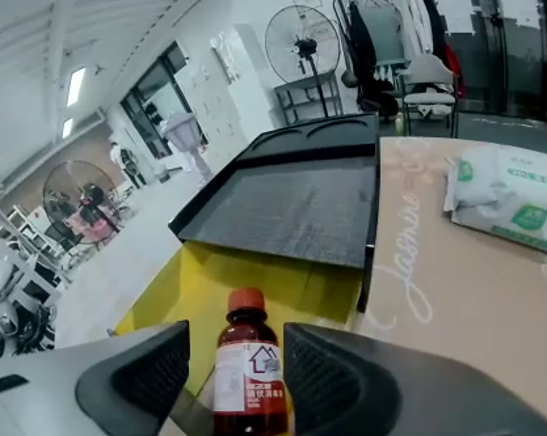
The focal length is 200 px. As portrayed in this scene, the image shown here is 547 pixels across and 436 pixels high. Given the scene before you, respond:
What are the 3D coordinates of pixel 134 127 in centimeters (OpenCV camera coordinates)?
(-413.5, -289.0, 492.5)

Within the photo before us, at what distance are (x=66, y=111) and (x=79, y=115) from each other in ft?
4.267

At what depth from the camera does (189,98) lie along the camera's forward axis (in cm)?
297.6

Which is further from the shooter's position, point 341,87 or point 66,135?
point 66,135

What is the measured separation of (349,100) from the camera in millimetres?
2577

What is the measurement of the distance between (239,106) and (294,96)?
82.1 cm

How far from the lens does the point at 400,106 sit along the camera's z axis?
2221 mm

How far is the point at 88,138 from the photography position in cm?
426.7

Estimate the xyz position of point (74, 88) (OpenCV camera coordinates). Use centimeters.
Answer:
(-304.5, -220.0, 191.3)

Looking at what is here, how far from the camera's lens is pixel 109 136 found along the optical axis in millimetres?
4699

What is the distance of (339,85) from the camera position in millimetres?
2498

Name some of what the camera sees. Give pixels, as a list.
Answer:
- small bottle (249, 373)

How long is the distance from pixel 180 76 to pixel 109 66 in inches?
77.90

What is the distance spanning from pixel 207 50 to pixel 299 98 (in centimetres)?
150.0

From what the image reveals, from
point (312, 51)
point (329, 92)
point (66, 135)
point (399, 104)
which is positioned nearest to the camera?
point (312, 51)

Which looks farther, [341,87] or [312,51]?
[341,87]

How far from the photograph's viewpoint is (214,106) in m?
2.926

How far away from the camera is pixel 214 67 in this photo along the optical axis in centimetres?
244.5
